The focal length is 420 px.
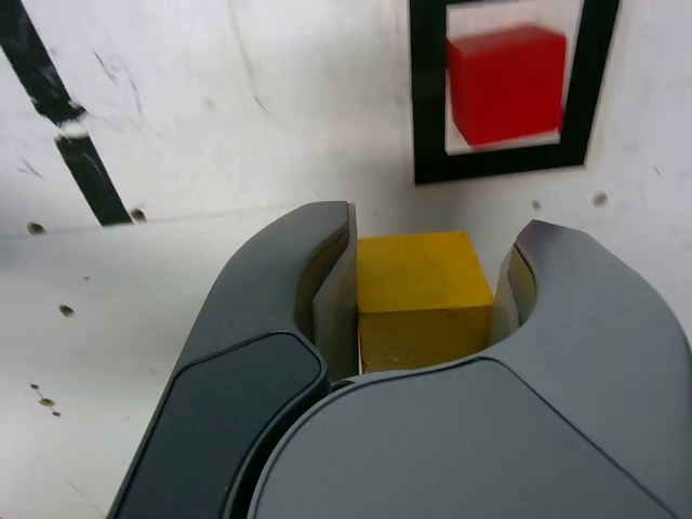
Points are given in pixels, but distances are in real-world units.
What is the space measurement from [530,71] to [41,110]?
0.236m

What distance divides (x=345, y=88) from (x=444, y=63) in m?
0.050

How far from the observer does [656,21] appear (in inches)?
7.71

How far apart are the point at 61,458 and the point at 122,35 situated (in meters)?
0.408

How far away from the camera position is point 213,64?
0.204 meters

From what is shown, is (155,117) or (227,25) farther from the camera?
(155,117)

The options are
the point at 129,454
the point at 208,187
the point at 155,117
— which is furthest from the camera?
the point at 129,454

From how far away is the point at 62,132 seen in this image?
0.221 meters

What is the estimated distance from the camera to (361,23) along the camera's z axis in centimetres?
19.5

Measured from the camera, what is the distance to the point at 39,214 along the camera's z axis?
0.250 meters

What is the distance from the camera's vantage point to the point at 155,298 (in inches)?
11.48

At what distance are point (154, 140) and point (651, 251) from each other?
12.32 inches

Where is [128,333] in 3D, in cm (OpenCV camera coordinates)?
(-15.9, 5.4, 31.0)

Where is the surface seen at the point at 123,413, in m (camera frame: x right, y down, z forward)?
(-0.193, 0.135, 0.369)

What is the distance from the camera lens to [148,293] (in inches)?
11.35

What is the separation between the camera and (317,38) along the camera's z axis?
198mm

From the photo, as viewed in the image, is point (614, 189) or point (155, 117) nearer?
point (155, 117)

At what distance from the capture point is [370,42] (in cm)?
20.0

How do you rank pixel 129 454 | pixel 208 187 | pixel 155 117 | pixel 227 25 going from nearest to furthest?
pixel 227 25
pixel 155 117
pixel 208 187
pixel 129 454

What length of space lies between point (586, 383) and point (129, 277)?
0.925 ft

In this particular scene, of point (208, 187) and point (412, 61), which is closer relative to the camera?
point (412, 61)

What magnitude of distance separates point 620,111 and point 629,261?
0.107 metres

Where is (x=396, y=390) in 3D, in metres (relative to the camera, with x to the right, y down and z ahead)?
(0.008, 0.019, 0.062)
